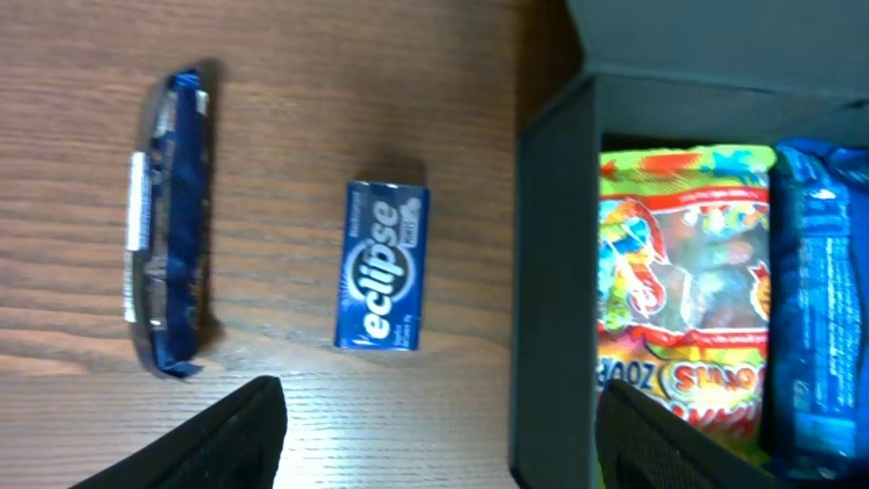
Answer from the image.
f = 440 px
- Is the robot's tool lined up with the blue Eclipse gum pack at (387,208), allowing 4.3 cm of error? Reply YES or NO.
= YES
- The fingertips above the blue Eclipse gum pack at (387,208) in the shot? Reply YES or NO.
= NO
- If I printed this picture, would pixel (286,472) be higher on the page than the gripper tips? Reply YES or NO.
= NO
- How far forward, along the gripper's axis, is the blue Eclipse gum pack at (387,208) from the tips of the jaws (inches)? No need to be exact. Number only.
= 5
